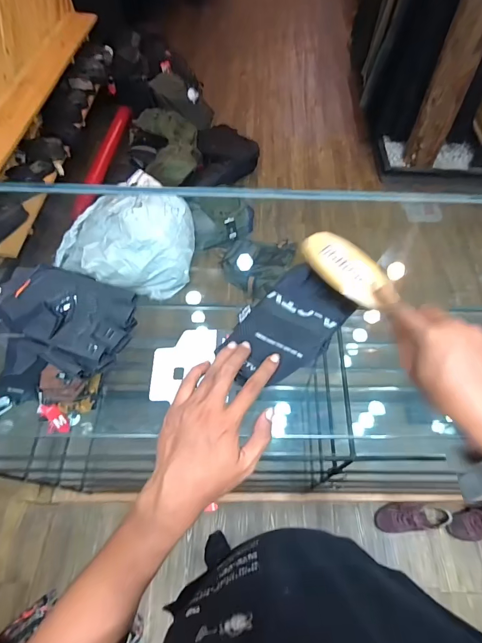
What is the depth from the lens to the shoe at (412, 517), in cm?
132.5
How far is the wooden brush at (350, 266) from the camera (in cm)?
42.5
